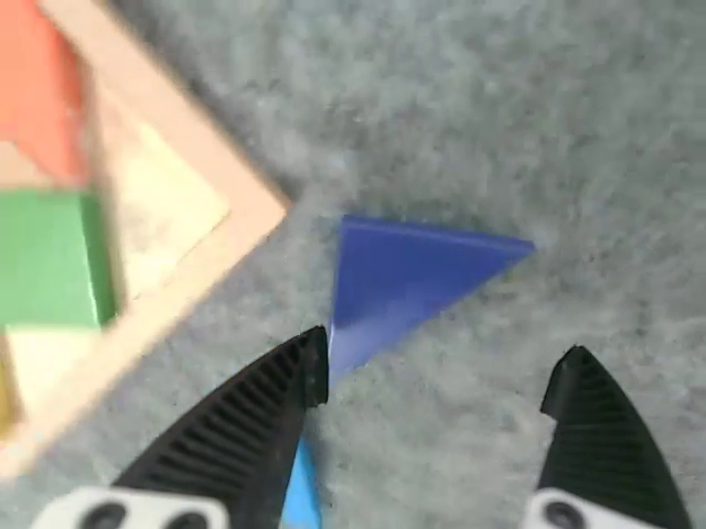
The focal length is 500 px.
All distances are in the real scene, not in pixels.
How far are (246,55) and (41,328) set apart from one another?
3.69 inches

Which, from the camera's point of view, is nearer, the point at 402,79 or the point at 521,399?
the point at 402,79

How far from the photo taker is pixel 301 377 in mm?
110

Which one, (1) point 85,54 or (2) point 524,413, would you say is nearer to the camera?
(1) point 85,54

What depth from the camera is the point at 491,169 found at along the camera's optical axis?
0.127m

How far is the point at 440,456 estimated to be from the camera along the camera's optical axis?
15.8 centimetres

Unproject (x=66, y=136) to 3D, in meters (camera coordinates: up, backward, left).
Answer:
(0.030, -0.122, 0.068)

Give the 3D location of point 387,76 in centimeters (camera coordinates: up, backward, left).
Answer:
(4.4, -12.0, -1.0)

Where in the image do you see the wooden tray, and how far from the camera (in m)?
[256, 204], 0.124 m

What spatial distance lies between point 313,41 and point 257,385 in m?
0.079

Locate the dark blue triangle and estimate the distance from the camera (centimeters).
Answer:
(408, 276), 13.0 centimeters

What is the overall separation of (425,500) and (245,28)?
149mm

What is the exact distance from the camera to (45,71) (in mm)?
116

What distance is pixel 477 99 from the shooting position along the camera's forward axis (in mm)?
122

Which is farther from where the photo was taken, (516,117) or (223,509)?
(516,117)

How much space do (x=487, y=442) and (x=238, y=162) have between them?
11.2cm

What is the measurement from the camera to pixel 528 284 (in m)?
0.139

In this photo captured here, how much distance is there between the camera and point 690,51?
0.123 m

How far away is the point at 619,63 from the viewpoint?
122 mm
